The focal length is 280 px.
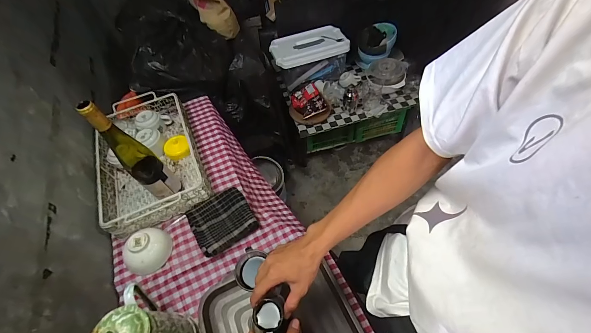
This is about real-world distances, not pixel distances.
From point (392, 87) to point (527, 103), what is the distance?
1190 mm

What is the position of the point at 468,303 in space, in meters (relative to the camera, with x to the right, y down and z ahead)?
(0.180, 0.143, 0.291)

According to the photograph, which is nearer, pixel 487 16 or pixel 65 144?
pixel 65 144

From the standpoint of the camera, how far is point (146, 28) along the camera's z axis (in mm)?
921

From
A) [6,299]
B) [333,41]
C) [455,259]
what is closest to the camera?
[455,259]

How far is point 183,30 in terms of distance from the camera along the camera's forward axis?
0.952 m

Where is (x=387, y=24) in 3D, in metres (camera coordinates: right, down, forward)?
(0.466, -0.717, 1.411)

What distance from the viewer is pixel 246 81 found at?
101.8 centimetres

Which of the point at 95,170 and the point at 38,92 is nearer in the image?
the point at 38,92

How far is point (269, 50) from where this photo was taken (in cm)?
136.2

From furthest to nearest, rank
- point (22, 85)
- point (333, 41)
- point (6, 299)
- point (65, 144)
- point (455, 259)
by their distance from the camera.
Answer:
point (333, 41)
point (65, 144)
point (22, 85)
point (6, 299)
point (455, 259)

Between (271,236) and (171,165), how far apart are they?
36.9 cm

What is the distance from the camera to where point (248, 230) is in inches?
26.83

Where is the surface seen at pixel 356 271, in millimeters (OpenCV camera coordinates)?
(207, 359, 950)

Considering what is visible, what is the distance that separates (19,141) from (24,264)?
0.242 meters

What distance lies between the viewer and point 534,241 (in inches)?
9.56

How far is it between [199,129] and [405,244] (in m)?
0.687

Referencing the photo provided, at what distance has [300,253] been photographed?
1.436 feet

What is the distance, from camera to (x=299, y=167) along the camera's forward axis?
1652 millimetres

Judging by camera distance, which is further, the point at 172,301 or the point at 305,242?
the point at 172,301

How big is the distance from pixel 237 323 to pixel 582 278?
0.576 metres

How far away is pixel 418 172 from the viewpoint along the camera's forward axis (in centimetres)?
40.4

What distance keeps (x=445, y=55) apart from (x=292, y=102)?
0.985 meters
